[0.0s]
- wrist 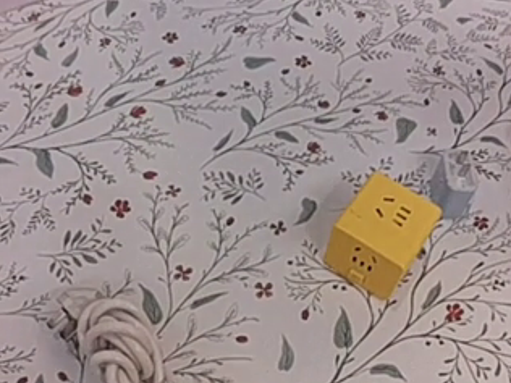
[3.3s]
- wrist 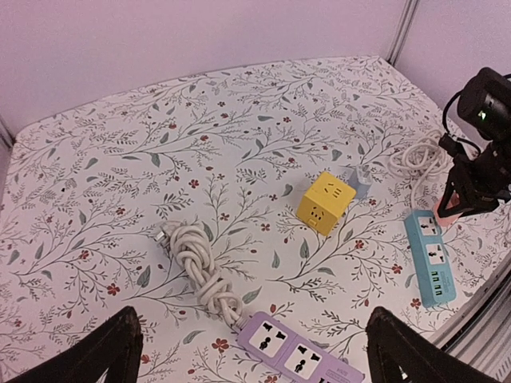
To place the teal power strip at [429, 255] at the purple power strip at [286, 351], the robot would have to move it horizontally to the left in the image.
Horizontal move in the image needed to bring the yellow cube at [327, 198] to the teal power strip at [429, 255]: right.
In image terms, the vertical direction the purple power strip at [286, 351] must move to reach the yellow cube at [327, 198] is up.
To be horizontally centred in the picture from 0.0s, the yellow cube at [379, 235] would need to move left.
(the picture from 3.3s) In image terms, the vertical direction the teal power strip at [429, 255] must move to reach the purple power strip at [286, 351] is down.
